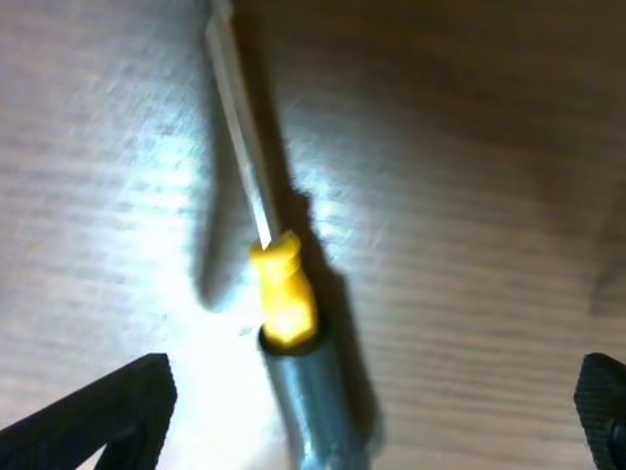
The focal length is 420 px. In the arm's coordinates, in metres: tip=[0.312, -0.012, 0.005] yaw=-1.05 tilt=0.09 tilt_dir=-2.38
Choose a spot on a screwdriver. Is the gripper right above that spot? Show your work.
Screwdriver: at (295, 334)
Spot straight below the gripper: (370, 329)
Error right in the image ≈ -0.017 m
Error up in the image ≈ 0.011 m
Image right, in the arm's axes = (cos(yaw), sin(yaw)) = (cos(-1.05), sin(-1.05)) = (0.498, -0.867)
Image up, in the arm's axes = (-sin(yaw), cos(yaw)) = (0.867, 0.498)
Move = error right × image right + error up × image up = -0.017 × (0.498, -0.867) + 0.011 × (0.867, 0.498) = (0.001, 0.020) m
Goal = tip + move = (0.312, -0.012) + (0.001, 0.020) = (0.313, 0.008) m
Distance to move = √(0.001² + 0.020²) = 0.02002 m
Lined up (within 0.02 m)? 0.02002 ≥ 0.02, so no
